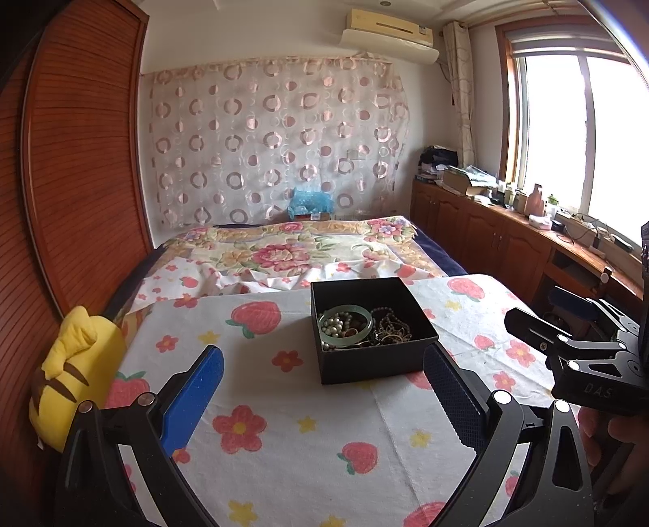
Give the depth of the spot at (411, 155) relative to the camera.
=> 6.7 feet
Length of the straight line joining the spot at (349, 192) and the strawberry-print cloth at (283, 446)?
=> 7.0 feet
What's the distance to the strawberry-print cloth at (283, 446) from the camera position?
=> 0.6 feet
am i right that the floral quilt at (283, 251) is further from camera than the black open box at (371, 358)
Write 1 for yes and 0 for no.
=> 1
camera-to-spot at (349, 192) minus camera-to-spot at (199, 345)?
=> 6.0 feet
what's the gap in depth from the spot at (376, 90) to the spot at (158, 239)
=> 0.9 feet
